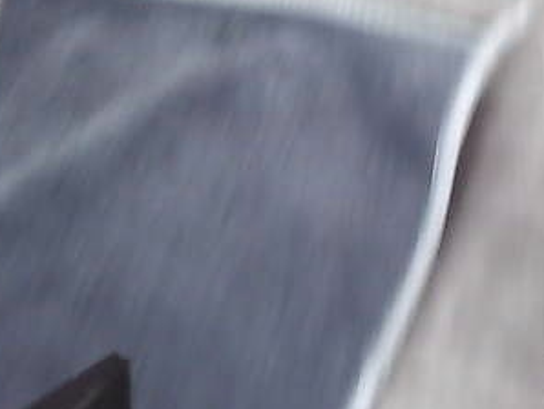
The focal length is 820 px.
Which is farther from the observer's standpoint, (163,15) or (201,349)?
(163,15)

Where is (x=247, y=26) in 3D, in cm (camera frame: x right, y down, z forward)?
(-0.9, -6.5, 30.0)

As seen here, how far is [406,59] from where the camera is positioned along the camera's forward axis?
25.6 cm

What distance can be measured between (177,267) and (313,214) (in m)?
0.053

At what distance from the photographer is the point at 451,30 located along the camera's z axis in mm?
250

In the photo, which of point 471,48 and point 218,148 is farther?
point 218,148

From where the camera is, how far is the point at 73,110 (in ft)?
1.111

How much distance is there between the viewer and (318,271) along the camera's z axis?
248 mm

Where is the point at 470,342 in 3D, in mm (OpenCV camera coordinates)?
(52, 36, 214)

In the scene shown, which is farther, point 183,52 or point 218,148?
point 183,52

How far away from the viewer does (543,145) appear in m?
0.221

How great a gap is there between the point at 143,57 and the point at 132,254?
0.082 m

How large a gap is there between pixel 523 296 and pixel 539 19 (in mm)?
83

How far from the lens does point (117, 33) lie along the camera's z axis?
13.38 inches

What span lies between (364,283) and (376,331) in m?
0.015

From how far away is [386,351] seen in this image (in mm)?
227

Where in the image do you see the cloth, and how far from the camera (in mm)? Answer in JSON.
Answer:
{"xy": [179, 241], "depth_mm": 283}

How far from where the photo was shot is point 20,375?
11.84 inches
